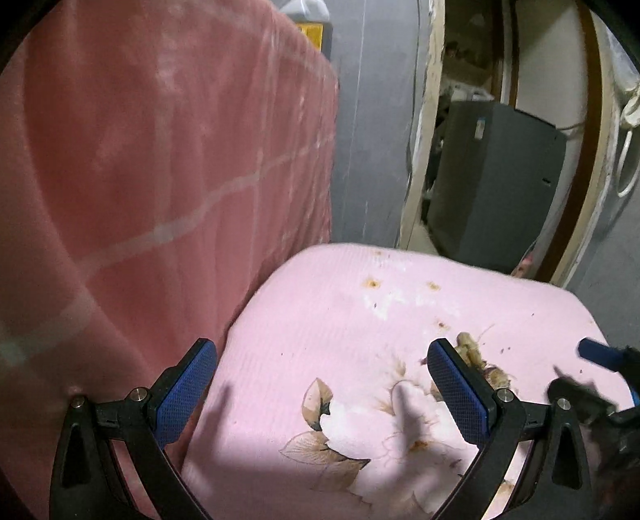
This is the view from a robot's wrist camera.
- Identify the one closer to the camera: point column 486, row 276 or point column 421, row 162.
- The closer one is point column 486, row 276.
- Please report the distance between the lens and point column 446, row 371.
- Estimated at 85 mm.
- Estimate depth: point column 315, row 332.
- Around 180 mm.
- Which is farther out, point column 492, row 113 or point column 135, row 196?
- Point column 492, row 113 lies farther out.
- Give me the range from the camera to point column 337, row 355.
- About 162 mm from the camera.
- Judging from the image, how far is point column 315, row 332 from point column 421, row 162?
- Looks like 565 mm.
